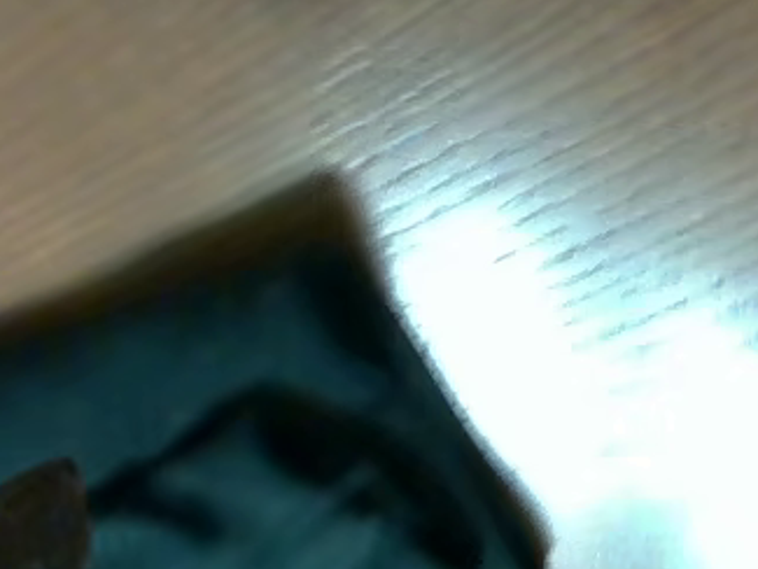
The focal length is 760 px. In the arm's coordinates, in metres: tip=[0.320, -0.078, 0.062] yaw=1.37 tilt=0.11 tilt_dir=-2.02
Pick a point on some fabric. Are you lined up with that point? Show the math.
Fabric: at (311, 530)
Where the gripper would land: (491, 268)
Gap right in the image ~ -0.047 m
Gap up in the image ~ -0.081 m
Image right, in the arm's axes = (cos(yaw), sin(yaw)) = (cos(1.37), sin(1.37)) = (0.199, 0.980)
Image up, in the arm's axes = (-sin(yaw), cos(yaw)) = (-0.980, 0.199)
Move = gap right * image right + gap up * image up = -0.047 * (0.199, 0.980) + (-0.081) * (-0.980, 0.199) = (0.070, -0.062) m
New position = tip + move = (0.320, -0.078) + (0.070, -0.062) = (0.390, -0.140) m
Length of the move = sqrt(0.070**2 + (-0.062)**2) = 0.094 m
Lined up (within 0.02 m)? 0.094 >= 0.02, so no
